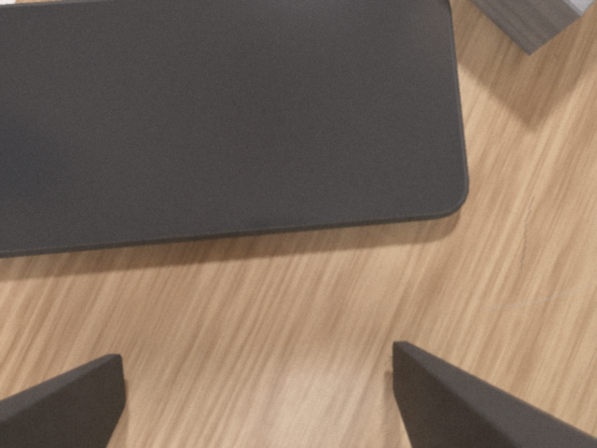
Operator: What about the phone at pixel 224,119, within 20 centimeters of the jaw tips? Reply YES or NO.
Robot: YES
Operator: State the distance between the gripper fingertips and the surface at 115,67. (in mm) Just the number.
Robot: 95
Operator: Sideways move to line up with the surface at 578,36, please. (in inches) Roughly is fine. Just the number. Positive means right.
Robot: 4
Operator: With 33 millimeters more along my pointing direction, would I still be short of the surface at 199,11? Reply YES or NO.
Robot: NO
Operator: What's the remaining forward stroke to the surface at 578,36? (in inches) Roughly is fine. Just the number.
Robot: 1
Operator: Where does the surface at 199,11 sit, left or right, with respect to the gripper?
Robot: left
